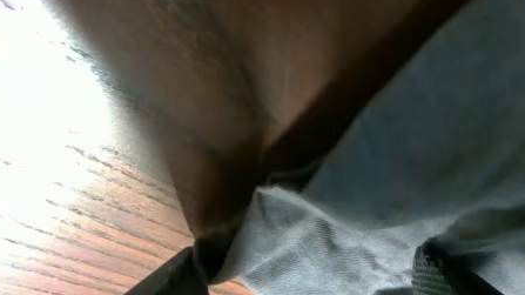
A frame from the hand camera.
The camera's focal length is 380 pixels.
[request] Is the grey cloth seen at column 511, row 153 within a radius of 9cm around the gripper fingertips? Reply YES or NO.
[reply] YES.
